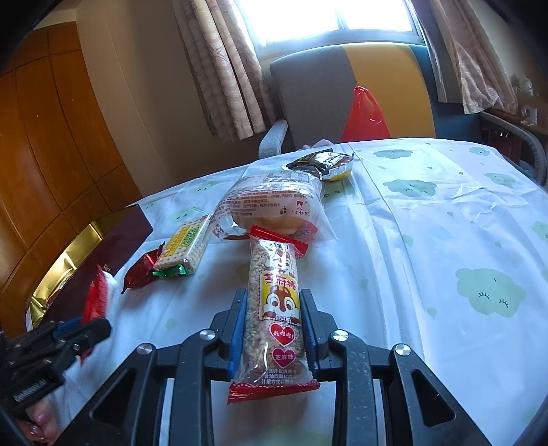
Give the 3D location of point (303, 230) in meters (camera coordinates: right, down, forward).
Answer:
(0.025, -0.007, 0.171)

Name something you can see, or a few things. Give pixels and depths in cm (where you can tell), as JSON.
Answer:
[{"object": "long sesame stick bar", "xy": [275, 308], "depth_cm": 9.9}, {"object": "cracker pack", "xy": [183, 245], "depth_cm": 21.2}, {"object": "table", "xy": [445, 222], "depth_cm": 14.6}, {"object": "bread bag", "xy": [274, 202], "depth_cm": 16.5}, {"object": "dark foil packet", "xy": [320, 162], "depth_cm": 25.4}, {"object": "wooden cabinet", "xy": [44, 137]}]

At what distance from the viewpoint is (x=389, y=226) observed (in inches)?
6.56

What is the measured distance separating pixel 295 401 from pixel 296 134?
101.3 cm

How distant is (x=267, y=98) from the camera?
93.3 cm

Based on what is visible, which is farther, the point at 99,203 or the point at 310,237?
the point at 99,203

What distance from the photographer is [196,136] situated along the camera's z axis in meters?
1.269

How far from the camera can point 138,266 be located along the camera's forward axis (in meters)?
0.203

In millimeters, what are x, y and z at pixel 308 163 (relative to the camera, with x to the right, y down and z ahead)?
(49, -103, 274)

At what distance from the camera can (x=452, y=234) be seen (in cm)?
13.4

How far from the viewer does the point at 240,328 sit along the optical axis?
0.293 feet

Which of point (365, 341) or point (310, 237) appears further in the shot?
point (310, 237)

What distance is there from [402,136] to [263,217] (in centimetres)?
103.0

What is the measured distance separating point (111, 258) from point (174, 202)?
189mm

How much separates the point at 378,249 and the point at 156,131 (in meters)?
1.700

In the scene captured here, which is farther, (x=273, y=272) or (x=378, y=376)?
(x=273, y=272)

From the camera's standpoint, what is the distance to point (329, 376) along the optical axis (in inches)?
2.54

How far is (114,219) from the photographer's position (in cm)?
35.6
